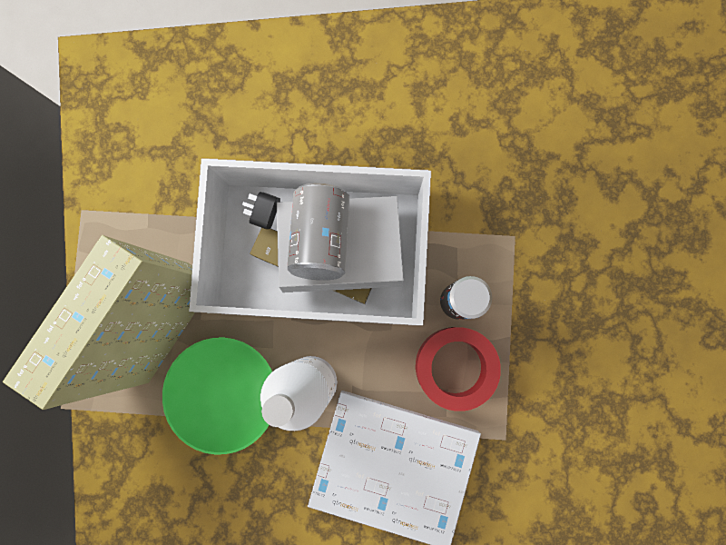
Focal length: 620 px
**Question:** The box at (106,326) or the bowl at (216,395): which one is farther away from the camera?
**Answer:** bowl

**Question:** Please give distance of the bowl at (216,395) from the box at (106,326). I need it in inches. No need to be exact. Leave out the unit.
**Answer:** 11

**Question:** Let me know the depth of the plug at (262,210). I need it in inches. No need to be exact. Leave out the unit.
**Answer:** 33

